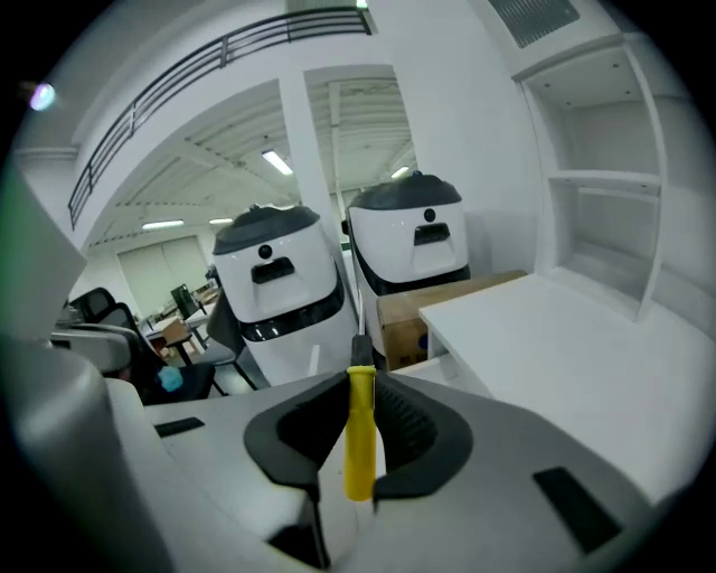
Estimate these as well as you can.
yellow handle position in the image - (360, 434)
the surface at (472, 233) depth from viewpoint - 87 centimetres.
closest between the surface at (326, 193) and the surface at (323, 364) - The surface at (323, 364).
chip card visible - No.
